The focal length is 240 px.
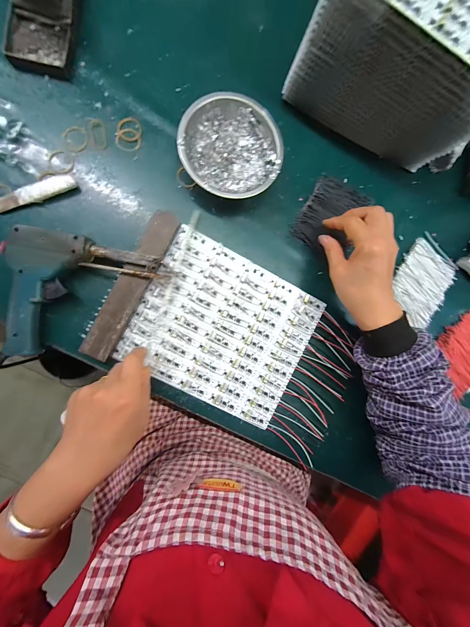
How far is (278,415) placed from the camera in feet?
1.103

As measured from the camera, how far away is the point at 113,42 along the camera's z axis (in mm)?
315

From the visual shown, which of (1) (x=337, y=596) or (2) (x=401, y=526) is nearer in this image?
(1) (x=337, y=596)

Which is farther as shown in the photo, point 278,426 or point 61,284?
point 278,426

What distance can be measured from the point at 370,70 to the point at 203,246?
275 millimetres

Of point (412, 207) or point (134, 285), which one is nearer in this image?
point (134, 285)

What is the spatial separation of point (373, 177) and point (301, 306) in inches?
9.41

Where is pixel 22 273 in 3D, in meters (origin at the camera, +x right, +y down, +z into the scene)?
(-0.238, -0.045, 0.270)

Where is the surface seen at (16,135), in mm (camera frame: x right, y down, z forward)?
(-267, -217, 294)

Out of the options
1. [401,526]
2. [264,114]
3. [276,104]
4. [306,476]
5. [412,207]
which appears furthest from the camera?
[306,476]

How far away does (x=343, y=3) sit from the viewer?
23.2 centimetres

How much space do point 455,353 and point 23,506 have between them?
56.1 centimetres

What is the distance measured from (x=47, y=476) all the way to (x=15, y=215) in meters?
0.294

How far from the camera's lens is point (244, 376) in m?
0.331

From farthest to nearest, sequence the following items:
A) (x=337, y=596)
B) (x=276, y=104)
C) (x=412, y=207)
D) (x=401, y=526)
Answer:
(x=412, y=207) → (x=276, y=104) → (x=401, y=526) → (x=337, y=596)

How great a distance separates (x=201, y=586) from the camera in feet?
0.555

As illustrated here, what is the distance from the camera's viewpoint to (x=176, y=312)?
1.049 ft

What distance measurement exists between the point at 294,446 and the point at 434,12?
1.586 feet

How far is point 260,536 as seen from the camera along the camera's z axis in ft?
0.653

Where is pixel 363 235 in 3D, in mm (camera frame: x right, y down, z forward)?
(141, -85, 262)

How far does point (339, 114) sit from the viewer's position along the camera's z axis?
338 millimetres

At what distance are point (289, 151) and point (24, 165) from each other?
13.52 inches

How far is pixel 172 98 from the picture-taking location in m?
0.322
